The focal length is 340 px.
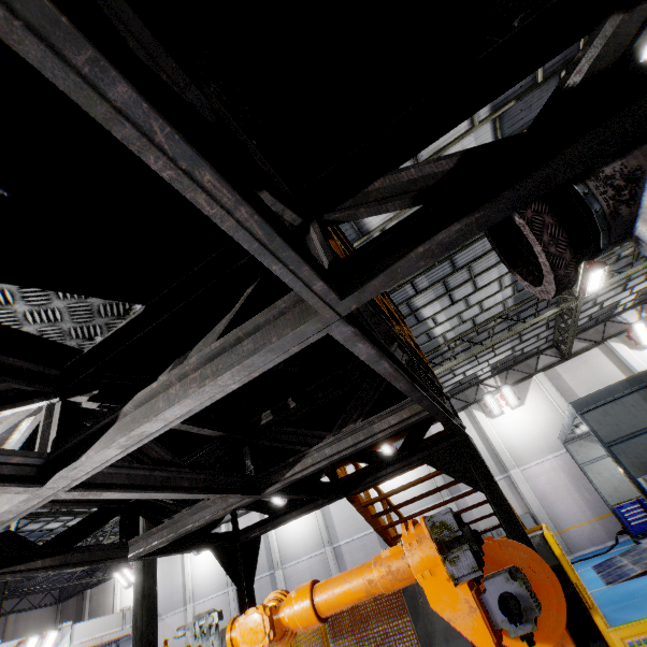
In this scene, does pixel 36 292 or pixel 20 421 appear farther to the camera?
pixel 20 421

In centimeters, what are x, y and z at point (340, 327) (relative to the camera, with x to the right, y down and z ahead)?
(8, 2, 158)

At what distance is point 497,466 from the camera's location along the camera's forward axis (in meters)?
19.3

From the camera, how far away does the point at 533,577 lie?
160 centimetres

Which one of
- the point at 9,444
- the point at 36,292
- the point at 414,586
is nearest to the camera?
the point at 36,292

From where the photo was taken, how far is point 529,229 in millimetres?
1301

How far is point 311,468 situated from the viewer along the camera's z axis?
3.40 m

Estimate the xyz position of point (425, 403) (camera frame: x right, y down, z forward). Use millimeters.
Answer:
(825, 648, 2825)

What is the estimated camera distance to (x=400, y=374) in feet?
7.25

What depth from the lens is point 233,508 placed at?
143 inches

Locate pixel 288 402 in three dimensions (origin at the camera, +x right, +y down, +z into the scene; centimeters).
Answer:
(-39, 87, 384)

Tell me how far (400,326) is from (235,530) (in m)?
4.27

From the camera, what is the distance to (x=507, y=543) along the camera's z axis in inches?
67.3

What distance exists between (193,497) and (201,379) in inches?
69.0

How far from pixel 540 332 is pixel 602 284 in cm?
650

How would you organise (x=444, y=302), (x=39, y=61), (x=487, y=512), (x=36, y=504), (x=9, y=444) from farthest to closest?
(x=487, y=512) > (x=444, y=302) > (x=9, y=444) > (x=36, y=504) > (x=39, y=61)

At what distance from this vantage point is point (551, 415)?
1905cm

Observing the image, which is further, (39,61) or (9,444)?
(9,444)

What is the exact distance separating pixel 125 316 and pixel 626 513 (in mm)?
19662

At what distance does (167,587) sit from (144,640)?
75.6 feet

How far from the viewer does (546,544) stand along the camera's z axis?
14.5 feet

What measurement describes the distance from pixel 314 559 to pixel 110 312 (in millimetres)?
24920

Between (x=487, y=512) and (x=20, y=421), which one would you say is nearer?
(x=20, y=421)
